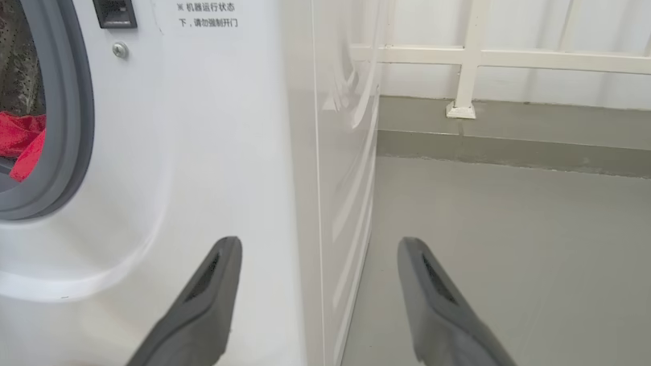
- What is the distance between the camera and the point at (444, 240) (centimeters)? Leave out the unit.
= 70.4
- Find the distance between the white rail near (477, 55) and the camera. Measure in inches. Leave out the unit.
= 34.4
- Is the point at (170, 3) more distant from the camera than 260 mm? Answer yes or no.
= No.
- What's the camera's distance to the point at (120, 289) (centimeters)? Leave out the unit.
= 29.1
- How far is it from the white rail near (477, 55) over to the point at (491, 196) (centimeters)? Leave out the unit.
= 31.1
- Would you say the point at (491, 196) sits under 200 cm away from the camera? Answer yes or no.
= Yes.
